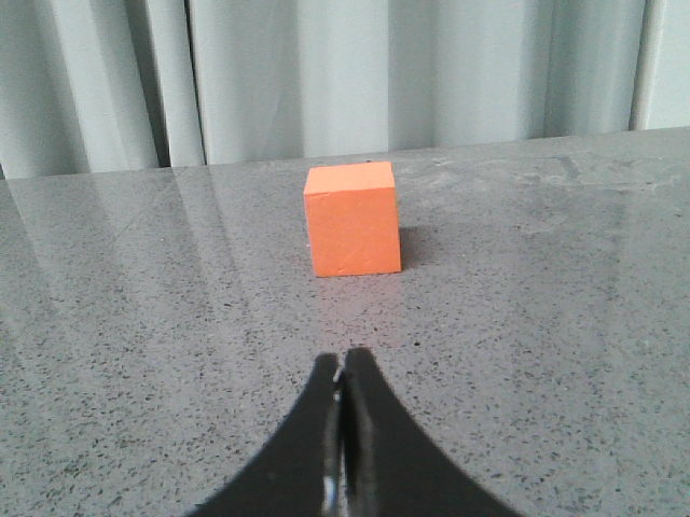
the orange cube axial distance ahead of gripper: 23.0 centimeters
